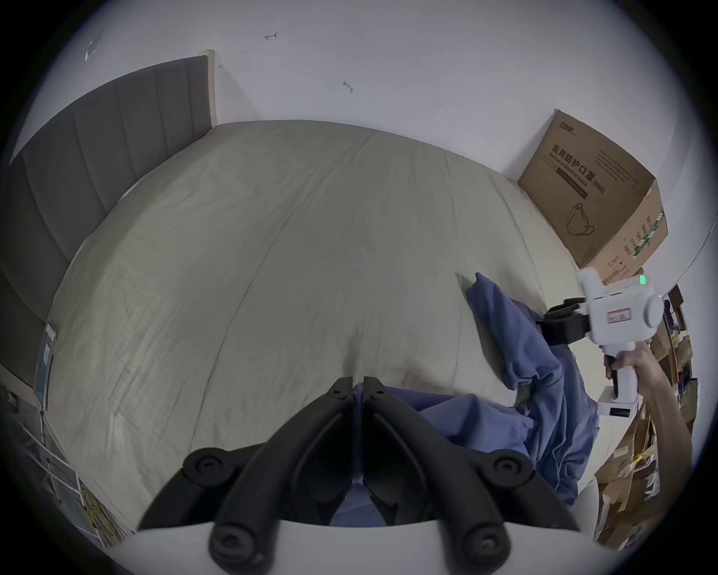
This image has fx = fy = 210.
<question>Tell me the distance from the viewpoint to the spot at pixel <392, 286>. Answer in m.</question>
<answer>I'd estimate 0.27m.</answer>
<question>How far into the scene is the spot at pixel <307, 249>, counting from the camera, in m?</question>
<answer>Looks like 0.27m.</answer>
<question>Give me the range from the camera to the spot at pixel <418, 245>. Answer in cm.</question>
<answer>I'd estimate 32cm.</answer>
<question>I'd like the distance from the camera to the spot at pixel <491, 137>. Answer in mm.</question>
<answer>Roughly 670mm.</answer>
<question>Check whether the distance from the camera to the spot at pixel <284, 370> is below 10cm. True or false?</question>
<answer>false</answer>
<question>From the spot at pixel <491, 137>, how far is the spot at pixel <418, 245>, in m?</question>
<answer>The distance is about 0.86m.</answer>
